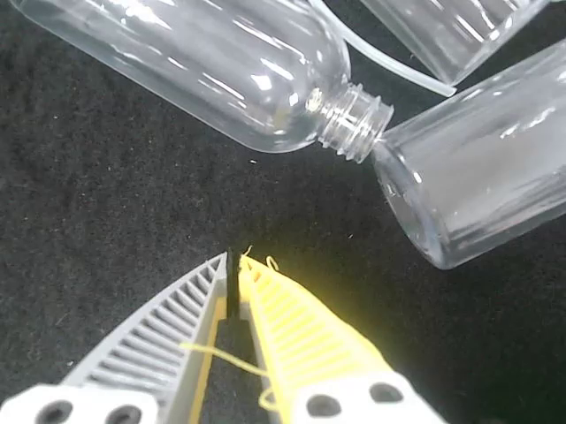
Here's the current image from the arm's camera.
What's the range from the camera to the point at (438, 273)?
The point at (438, 273) sits about 5.9 in away.
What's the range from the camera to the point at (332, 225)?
The point at (332, 225) sits about 6.0 in away.
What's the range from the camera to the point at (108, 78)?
The point at (108, 78) sits about 6.3 in away.
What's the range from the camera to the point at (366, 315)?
The point at (366, 315) sits about 5.9 in away.
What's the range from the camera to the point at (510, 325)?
The point at (510, 325) sits about 5.7 in away.
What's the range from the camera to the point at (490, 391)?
The point at (490, 391) sits about 5.7 in away.
